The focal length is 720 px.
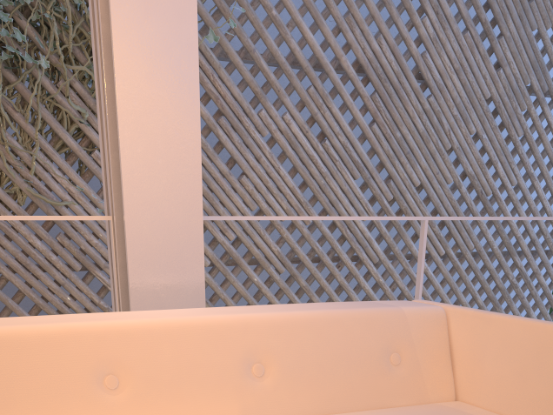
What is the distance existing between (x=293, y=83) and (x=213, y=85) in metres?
0.36

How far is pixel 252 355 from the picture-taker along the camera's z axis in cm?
108

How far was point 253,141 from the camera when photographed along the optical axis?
10.9ft

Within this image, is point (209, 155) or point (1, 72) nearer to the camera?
point (1, 72)

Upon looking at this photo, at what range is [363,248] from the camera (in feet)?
11.9

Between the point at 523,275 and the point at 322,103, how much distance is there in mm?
1557

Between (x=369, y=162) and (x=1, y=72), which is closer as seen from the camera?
(x=1, y=72)

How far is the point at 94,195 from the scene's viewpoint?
9.74ft

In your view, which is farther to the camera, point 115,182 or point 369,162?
point 369,162

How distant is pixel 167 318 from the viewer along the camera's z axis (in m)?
1.05

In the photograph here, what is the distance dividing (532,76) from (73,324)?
356cm

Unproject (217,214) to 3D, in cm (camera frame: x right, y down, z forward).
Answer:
(-24, 3, 324)

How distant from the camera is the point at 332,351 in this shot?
113 centimetres

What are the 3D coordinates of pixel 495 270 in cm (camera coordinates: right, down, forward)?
(117, 32, 408)

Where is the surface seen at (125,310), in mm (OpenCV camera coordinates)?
(-299, 187, 1468)

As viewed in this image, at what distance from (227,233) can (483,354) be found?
2.17m

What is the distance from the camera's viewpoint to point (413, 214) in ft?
12.5

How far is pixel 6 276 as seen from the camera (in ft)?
9.14

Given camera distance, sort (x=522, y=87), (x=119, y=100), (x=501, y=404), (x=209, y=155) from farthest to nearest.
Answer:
1. (x=522, y=87)
2. (x=209, y=155)
3. (x=119, y=100)
4. (x=501, y=404)

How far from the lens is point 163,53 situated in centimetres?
143

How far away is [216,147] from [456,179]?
128 cm

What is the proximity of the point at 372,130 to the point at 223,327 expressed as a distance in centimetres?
266

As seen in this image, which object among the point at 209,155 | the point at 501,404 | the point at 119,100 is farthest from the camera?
the point at 209,155
